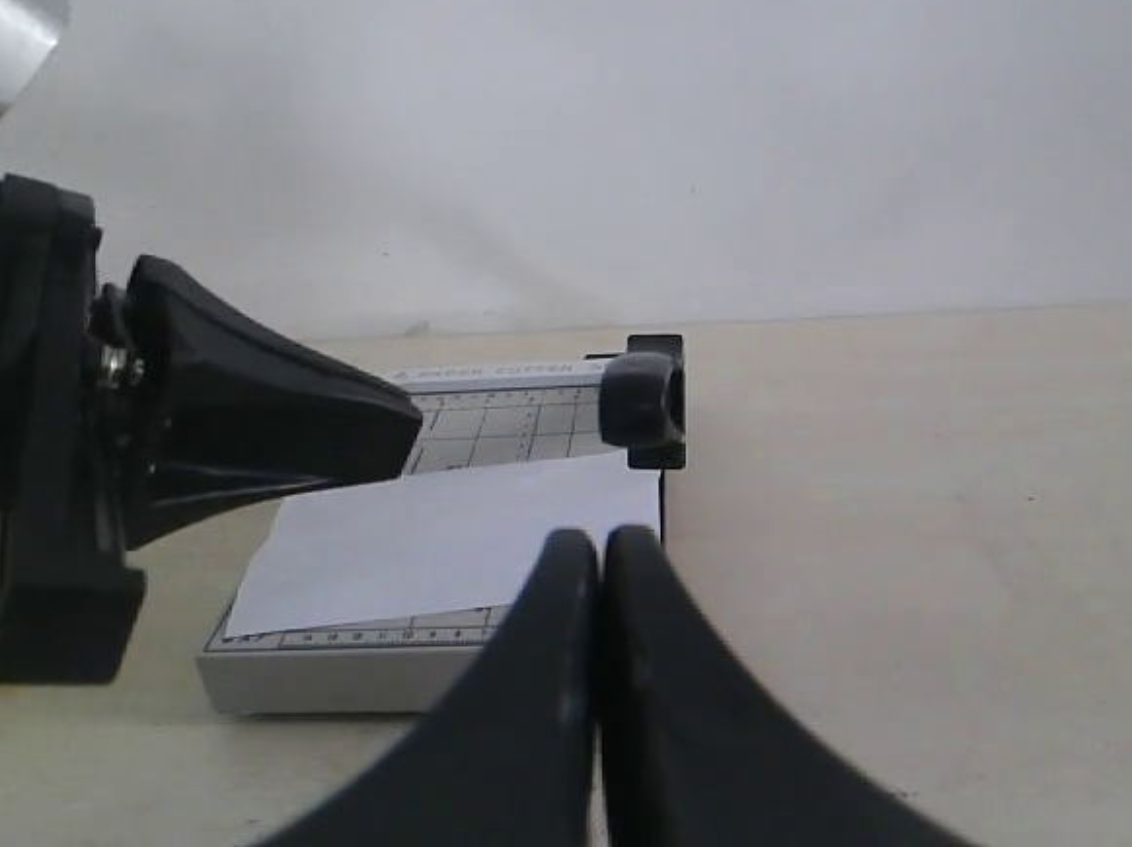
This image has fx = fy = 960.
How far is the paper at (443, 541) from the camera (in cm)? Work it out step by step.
True size ≈ 18.3 cm
Edge pixels: (247, 567), (659, 513)
Apparent size = √((659 − 247)² + (567 − 513)²) = 416 px
Depth = focal length × true size ÷ apparent size = 960 × 18.3 ÷ 416 = 42.2 cm
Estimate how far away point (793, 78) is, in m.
0.609
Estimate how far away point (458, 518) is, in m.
0.442
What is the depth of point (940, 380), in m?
0.591
